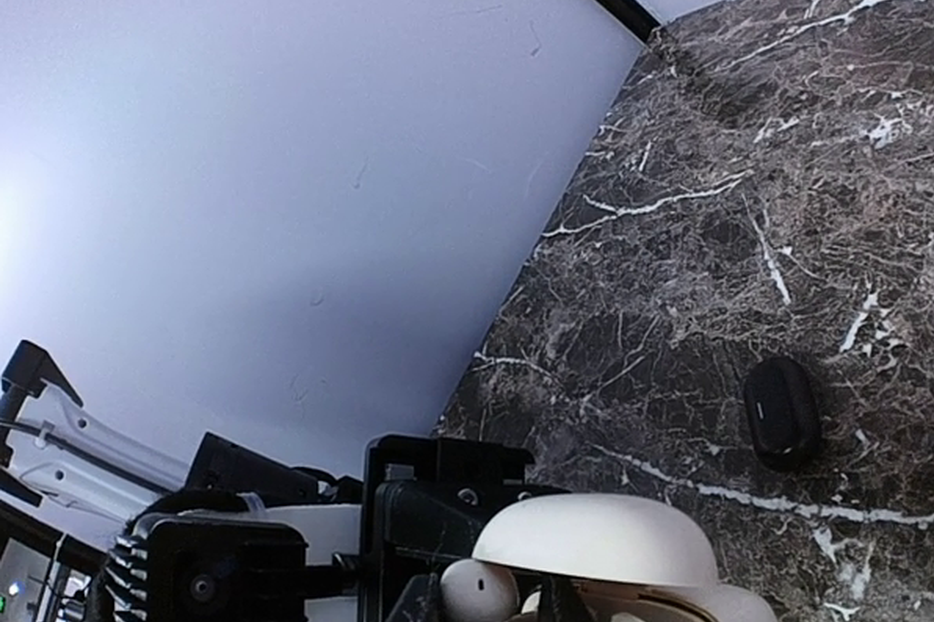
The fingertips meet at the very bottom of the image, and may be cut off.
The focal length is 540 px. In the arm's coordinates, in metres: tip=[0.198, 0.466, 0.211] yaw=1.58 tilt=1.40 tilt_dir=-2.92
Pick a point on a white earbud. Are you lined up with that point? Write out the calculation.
White earbud: at (478, 591)
Where the gripper would land if lowered vertically: (520, 606)
Offset right in the image ≈ 0.003 m
Offset up in the image ≈ 0.000 m
Image right, in the arm's axes = (cos(yaw), sin(yaw)) = (cos(1.58), sin(1.58)) = (-0.009, 1.000)
Image up, in the arm's axes = (-sin(yaw), cos(yaw)) = (-1.000, -0.009)
Move = offset right × image right + offset up × image up = 0.003 × (-0.009, 1.000) + 0.000 × (-1.000, -0.009) = (0.000, 0.003) m
New position = tip + move = (0.198, 0.466) + (0.000, 0.003) = (0.198, 0.469) m
Distance to move = √(0.000² + 0.003²) = 0.003 m
Lined up (within 0.02 m)? 0.003 < 0.02, so yes
